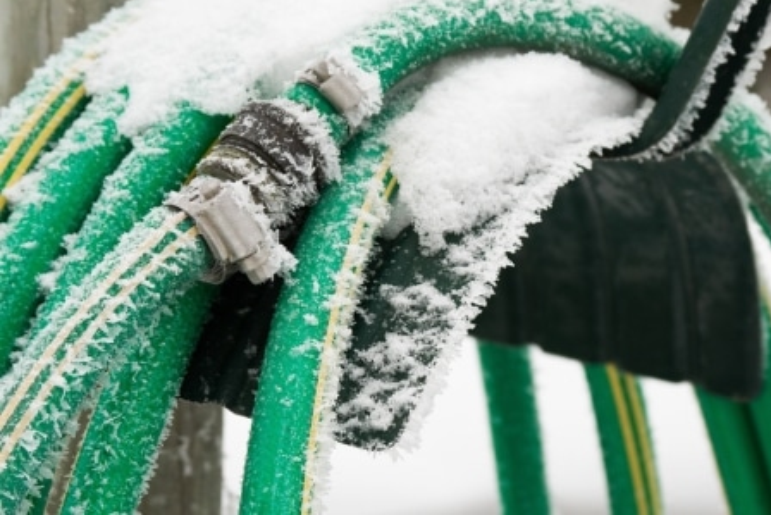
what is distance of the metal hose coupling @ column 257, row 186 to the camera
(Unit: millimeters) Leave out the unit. 634
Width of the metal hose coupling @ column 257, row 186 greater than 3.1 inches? no
